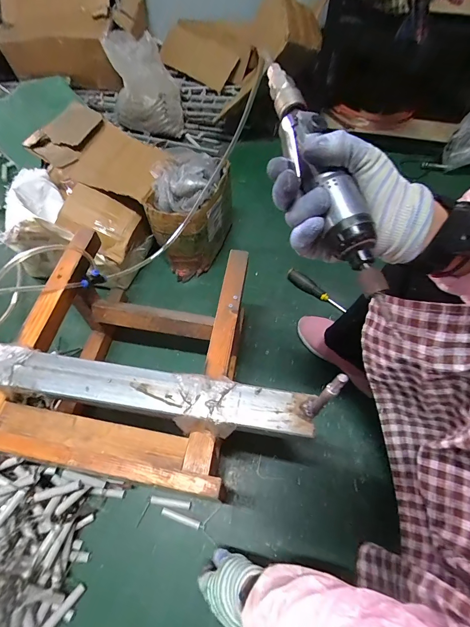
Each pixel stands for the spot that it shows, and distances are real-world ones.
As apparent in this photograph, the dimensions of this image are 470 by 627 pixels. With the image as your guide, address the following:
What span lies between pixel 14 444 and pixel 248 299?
22.35 inches

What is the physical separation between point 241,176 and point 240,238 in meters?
0.186

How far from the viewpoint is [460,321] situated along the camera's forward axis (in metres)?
0.369

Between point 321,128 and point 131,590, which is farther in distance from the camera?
point 131,590

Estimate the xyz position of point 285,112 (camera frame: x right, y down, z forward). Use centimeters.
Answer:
(4.8, -19.2, 31.0)

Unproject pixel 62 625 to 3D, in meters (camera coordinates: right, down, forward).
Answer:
(-0.291, 0.527, 0.568)

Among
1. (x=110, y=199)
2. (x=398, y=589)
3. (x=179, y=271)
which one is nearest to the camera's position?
(x=398, y=589)

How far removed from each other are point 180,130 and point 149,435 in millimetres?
1040

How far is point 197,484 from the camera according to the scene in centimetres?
40.6

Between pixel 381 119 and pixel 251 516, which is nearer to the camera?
pixel 251 516

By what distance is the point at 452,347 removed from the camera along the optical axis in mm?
385

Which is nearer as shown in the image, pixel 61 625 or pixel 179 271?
pixel 61 625

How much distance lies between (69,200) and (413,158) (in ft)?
3.559

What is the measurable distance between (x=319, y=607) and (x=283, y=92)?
49.3cm

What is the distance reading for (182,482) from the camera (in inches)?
16.11

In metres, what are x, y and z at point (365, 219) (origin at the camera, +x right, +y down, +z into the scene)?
(0.104, -0.075, 0.259)

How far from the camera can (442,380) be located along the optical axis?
1.402 feet

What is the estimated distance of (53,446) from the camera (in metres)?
0.427

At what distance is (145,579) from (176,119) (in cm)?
129.0

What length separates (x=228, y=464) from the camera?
0.692 m

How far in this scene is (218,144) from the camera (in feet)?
3.774

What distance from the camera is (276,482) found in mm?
668

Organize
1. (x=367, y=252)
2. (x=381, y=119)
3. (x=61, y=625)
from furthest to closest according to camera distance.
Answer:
(x=381, y=119), (x=61, y=625), (x=367, y=252)
